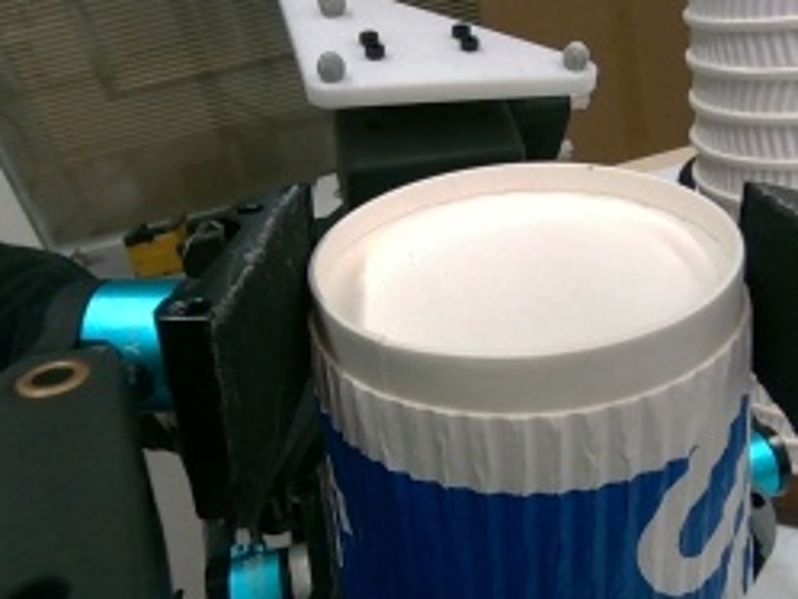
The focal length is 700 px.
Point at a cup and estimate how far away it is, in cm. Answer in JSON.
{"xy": [530, 369], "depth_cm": 7.5}
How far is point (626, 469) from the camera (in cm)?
7.8
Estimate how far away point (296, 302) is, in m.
0.10
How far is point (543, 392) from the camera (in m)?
0.07
